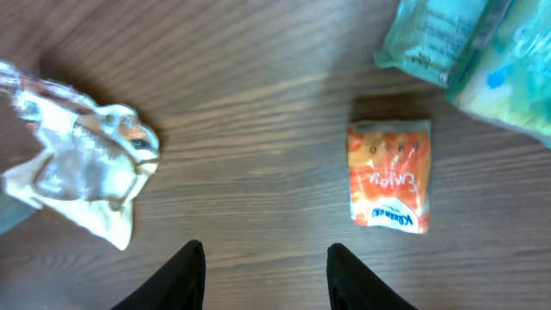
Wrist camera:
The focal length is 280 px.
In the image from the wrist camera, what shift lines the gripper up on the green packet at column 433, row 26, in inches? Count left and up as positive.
[-3.2, +2.8]

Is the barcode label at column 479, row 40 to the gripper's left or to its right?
right

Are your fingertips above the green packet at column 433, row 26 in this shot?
no

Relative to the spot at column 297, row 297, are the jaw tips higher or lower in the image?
higher

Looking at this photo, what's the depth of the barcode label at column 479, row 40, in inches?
4.9

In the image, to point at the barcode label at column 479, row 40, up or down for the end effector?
up

